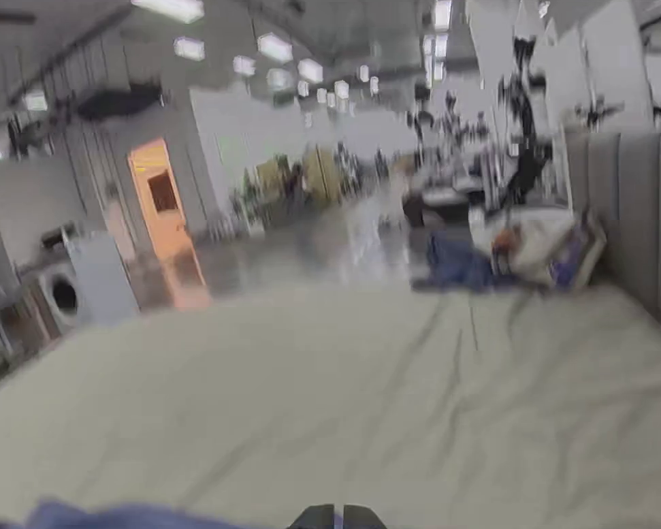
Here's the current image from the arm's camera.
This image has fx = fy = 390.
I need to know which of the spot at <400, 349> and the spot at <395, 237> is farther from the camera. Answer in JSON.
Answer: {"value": "spot at <395, 237>"}
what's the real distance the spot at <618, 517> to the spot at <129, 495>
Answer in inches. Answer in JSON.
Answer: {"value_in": 23.7}
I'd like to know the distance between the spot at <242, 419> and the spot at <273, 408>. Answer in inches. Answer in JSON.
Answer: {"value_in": 2.1}
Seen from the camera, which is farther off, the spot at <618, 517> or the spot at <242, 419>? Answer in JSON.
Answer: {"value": "spot at <242, 419>"}
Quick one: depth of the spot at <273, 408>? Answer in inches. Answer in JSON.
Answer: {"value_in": 22.9}
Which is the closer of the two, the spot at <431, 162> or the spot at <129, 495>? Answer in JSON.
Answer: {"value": "spot at <129, 495>"}
